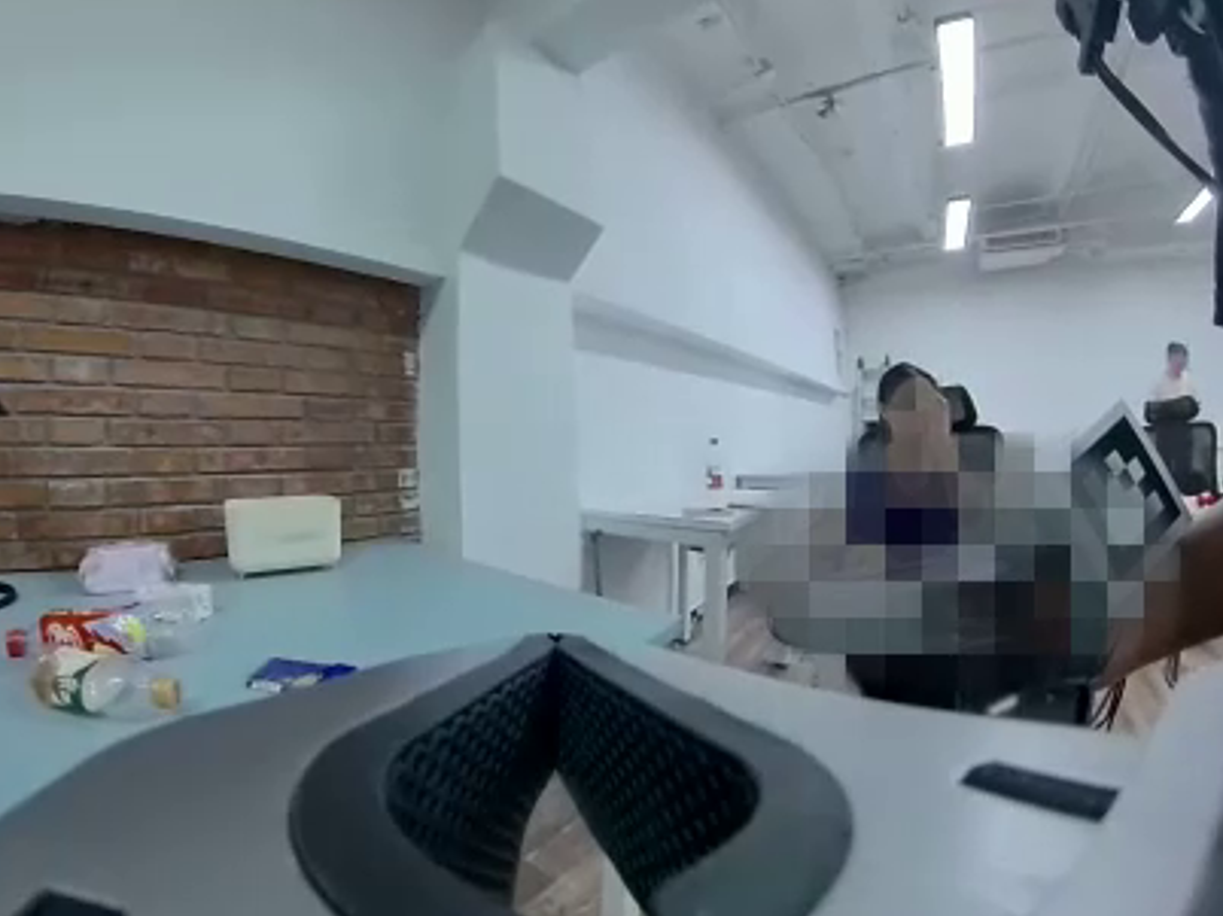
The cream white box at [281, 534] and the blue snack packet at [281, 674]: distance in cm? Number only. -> 39.5
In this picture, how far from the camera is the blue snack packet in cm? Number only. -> 38.5
